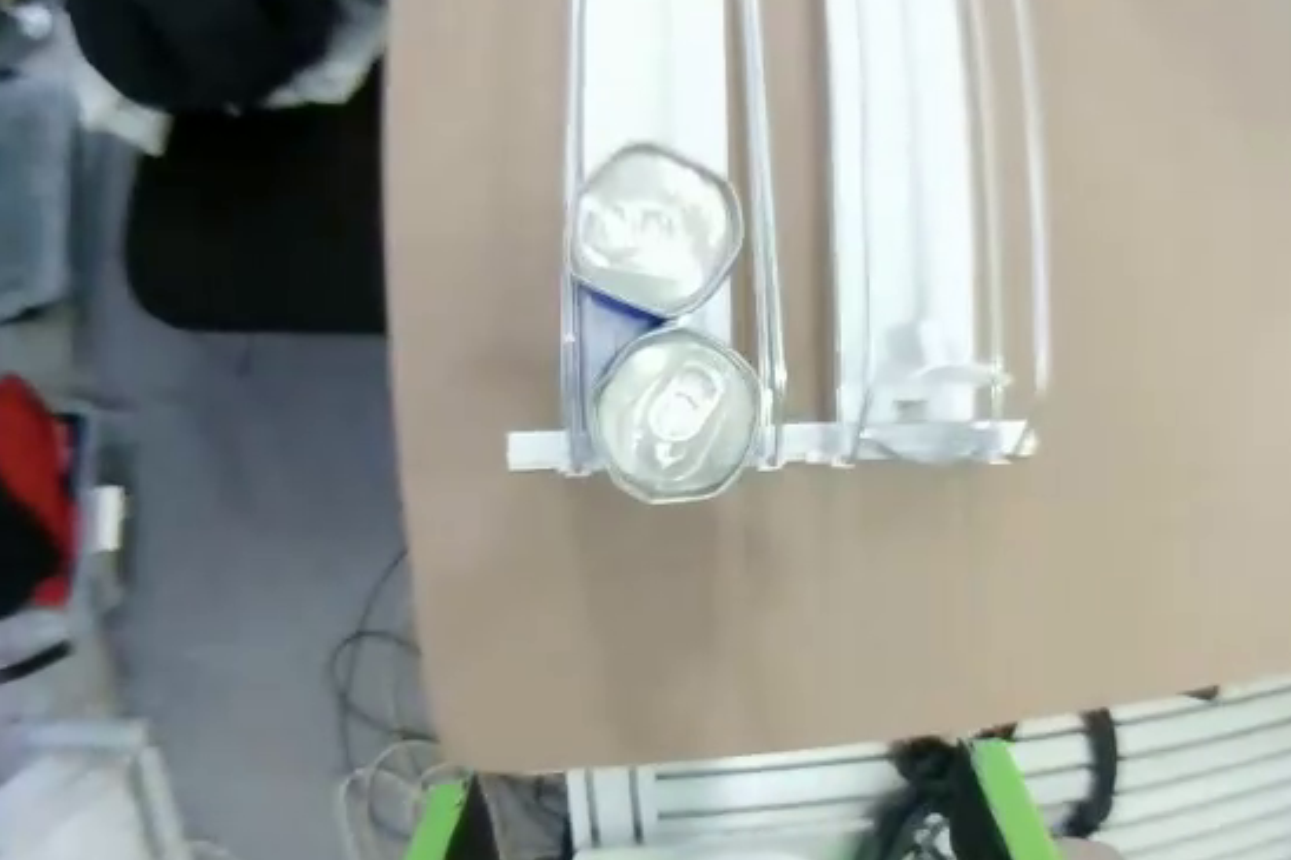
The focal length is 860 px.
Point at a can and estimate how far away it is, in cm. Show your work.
Position in the image: (656, 220)
Endpoints: (578, 194), (729, 270)
Apparent span = √((729 − 578)² + (270 − 194)²) = 169 px
Real span ≈ 5.0 cm
Depth = focal length × real span ÷ apparent span = 860 × 5.0 ÷ 169 = 25.4 cm
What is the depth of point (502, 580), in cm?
40.0
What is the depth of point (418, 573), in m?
0.40
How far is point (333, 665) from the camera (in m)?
1.32
